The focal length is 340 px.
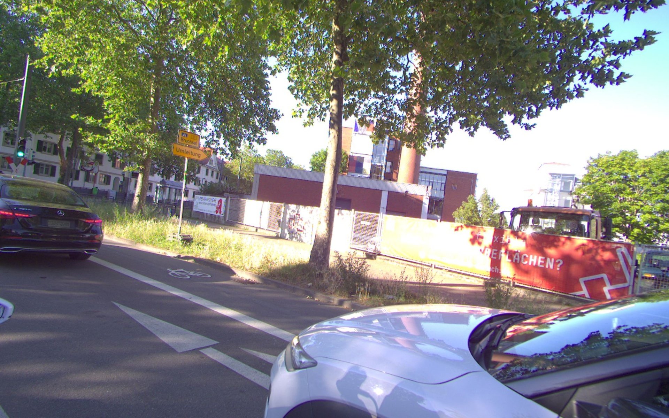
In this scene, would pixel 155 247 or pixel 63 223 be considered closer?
pixel 63 223

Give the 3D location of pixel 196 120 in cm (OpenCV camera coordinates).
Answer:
(-733, -496, 1808)

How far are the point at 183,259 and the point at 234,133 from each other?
1193cm

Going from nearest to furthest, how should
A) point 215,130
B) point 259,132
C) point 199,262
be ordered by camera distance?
1. point 199,262
2. point 259,132
3. point 215,130

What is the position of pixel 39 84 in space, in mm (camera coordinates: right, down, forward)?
(-22781, -9870, 26401)

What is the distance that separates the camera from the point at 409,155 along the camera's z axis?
54.4m

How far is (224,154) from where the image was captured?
19563mm

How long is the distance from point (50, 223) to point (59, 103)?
28725mm

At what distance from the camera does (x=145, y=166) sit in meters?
15.6

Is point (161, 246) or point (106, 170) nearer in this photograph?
point (161, 246)

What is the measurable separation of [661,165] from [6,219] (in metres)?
32.3

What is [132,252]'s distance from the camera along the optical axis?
892cm

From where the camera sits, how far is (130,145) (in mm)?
14374

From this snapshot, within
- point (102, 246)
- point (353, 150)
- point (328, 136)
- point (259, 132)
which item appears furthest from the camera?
point (353, 150)

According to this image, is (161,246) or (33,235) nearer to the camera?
(33,235)

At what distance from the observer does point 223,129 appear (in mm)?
20624

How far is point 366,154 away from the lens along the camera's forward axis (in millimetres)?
54217

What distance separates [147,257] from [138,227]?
14.2 ft

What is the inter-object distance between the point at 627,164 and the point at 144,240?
98.0ft

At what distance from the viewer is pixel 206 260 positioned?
349 inches

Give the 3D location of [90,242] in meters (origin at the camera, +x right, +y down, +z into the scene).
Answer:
(-4.40, 0.41, 6.17)

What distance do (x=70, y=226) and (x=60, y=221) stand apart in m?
0.16

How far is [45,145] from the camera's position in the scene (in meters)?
47.6
